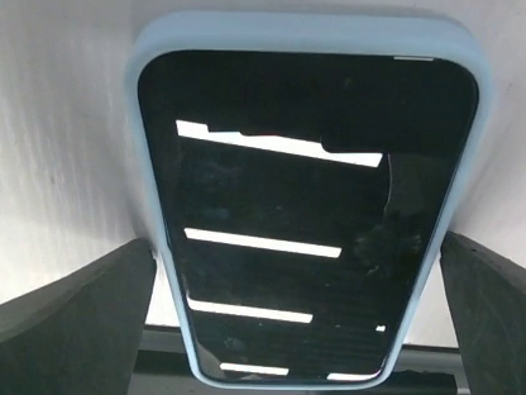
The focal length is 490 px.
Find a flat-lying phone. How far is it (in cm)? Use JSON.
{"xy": [306, 212], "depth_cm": 12.5}
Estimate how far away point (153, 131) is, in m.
0.105
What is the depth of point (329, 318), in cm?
16.0
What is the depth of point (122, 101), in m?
0.111
